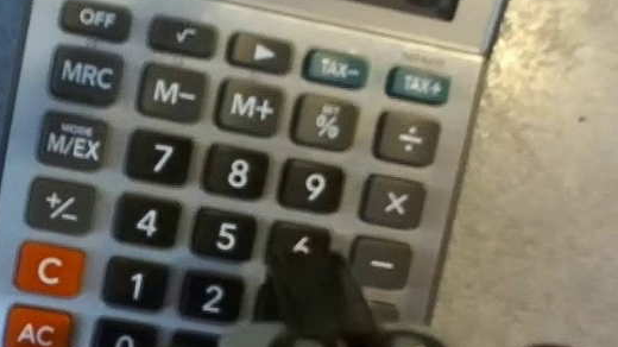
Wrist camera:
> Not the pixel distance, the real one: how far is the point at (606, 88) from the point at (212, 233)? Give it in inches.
4.2 inches
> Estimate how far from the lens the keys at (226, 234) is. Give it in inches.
7.5 inches
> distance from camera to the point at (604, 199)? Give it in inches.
9.2 inches
